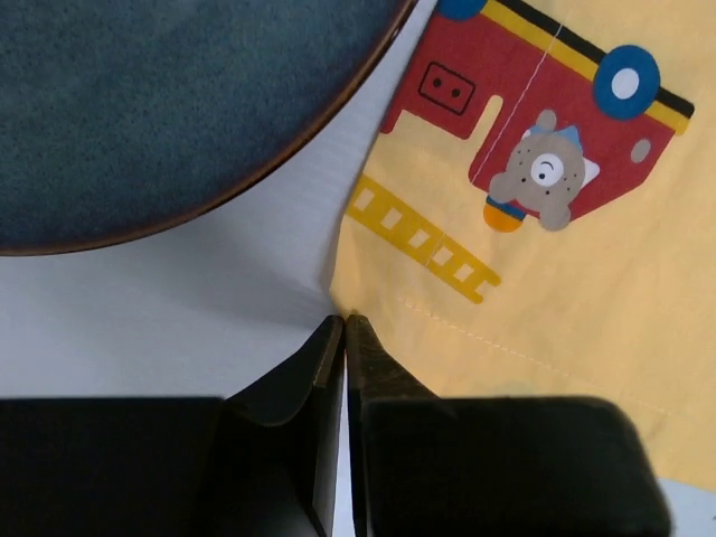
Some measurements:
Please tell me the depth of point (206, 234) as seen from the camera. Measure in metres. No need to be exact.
About 0.14 m.
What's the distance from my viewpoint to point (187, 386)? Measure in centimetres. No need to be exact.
16 cm from the camera.
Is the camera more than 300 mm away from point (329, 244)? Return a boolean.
false
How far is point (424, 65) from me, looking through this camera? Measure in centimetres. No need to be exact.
About 12 cm from the camera.
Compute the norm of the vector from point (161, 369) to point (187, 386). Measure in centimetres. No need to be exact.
~1 cm
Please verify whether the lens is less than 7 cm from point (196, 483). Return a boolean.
true
